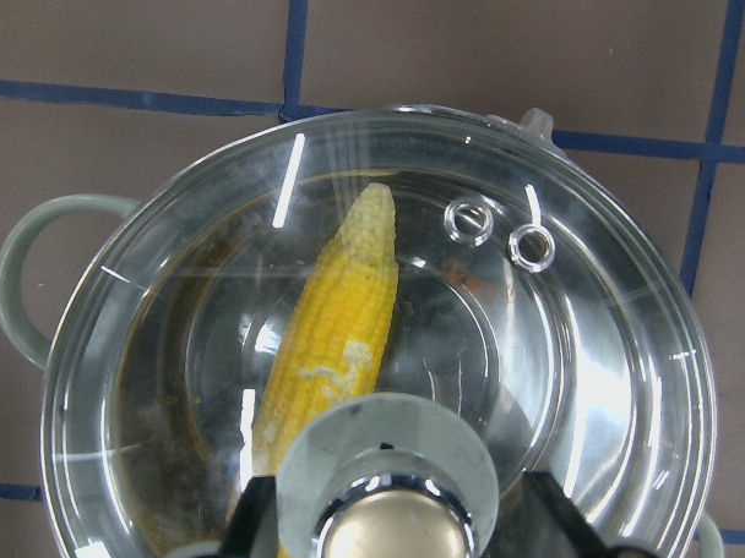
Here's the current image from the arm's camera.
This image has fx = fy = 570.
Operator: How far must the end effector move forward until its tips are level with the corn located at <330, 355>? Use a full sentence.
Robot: Moving straight along its axis, the tool tip reaches the level of the corn located at <330, 355> after 0.081 metres.
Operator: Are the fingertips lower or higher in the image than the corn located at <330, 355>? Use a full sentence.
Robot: In the image, the fingertips appear lower than the corn located at <330, 355>.
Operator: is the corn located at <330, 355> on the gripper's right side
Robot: No
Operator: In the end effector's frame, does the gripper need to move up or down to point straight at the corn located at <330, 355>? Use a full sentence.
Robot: In the gripper's own frame, the vertical direction toward the corn located at <330, 355> is up.
